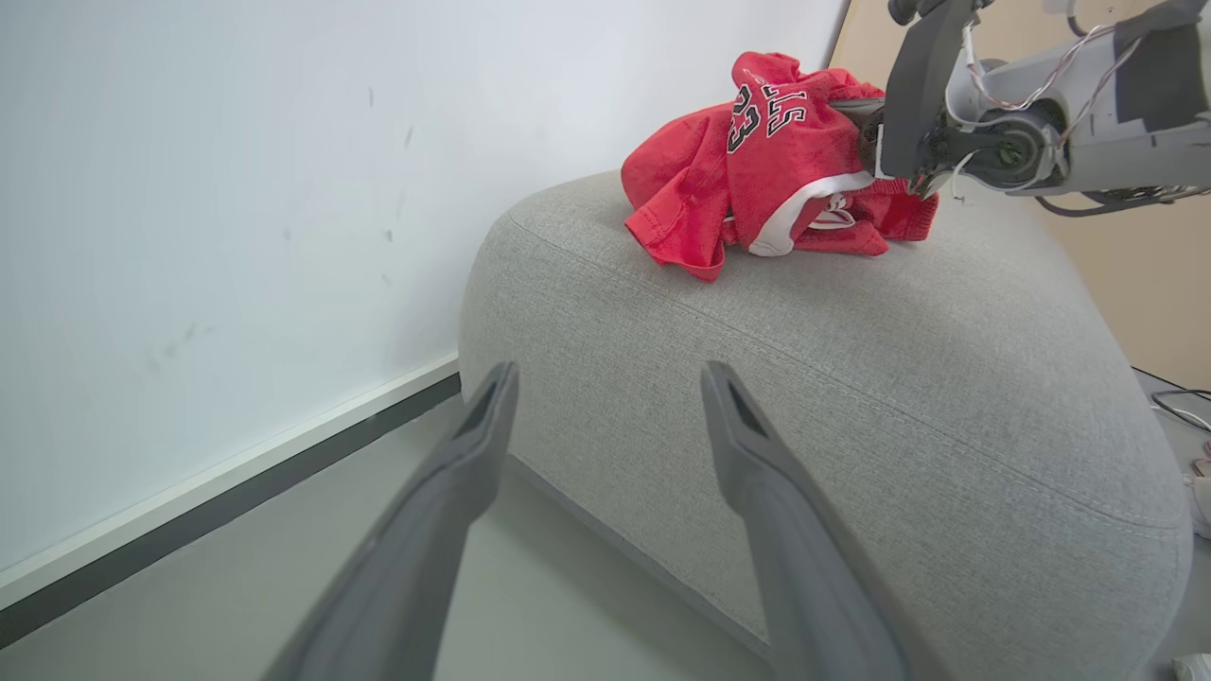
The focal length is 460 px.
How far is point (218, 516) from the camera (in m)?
0.427
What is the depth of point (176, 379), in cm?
35.6
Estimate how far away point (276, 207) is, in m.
0.362
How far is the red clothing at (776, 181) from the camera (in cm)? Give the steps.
True span ~ 13.1 cm
Endpoints: (757, 53), (788, 252)
Span in the image = sqrt((788 - 757)**2 + (252 - 53)**2) = 201 px
Distance from the camera = focal length * true span / span in the image = 460 * 13.1 / 201 = 30.0 cm
